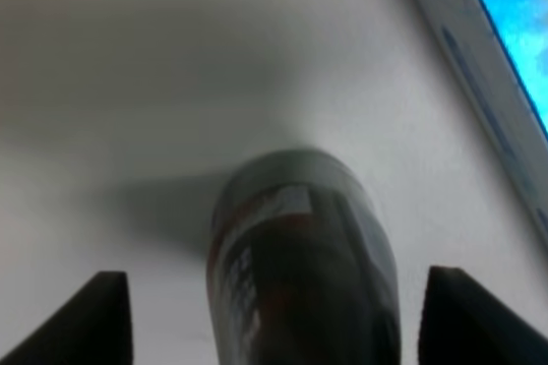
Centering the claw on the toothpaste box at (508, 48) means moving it 45 mm right and 48 mm up.
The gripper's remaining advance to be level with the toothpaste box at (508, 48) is 25 mm.
